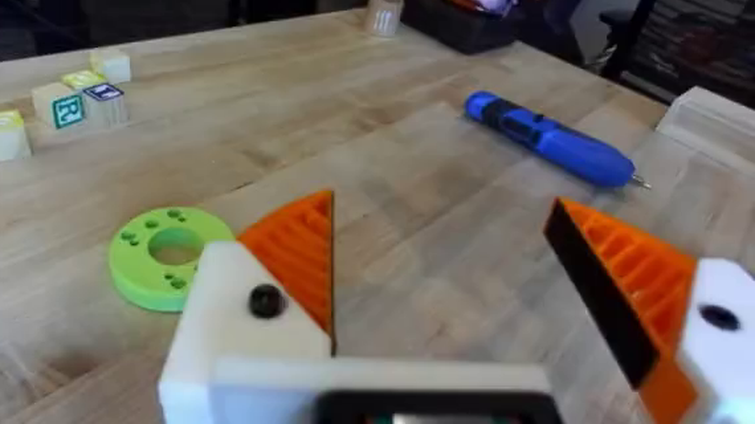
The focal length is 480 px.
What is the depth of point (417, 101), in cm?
66.4
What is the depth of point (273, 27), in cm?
77.3
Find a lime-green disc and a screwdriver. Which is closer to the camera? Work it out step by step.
Lime-green disc: pixel (159, 243), depth ~ 36.1 cm
Screwdriver: pixel (567, 147), depth ~ 56.7 cm
Depths: 36.1 < 56.7
Answer: lime-green disc
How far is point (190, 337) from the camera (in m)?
0.101
